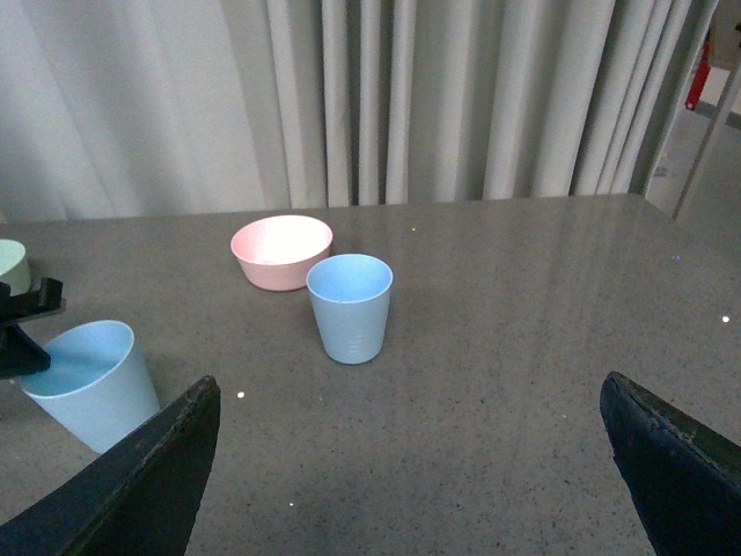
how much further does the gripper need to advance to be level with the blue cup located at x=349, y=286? 31.2 centimeters
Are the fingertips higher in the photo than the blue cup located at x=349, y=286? no
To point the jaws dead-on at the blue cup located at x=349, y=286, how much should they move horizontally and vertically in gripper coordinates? 3.0 centimeters to the left, then 15.8 centimeters down
